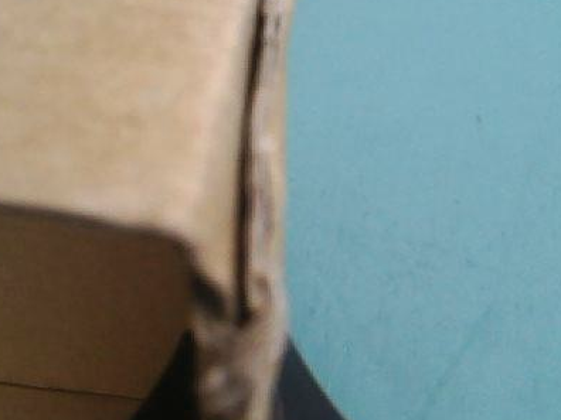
the spot at pixel (428, 212) range from camera = 32.1 centimetres
lens-to-spot at pixel (408, 86) distance = 33.4 centimetres
distance camera to the spot at pixel (465, 77) = 33.7 centimetres
the spot at pixel (468, 178) camera depth = 32.5 centimetres
the spot at pixel (308, 164) z distance from camera = 32.2 centimetres
the spot at pixel (527, 198) distance from lens = 32.5 centimetres
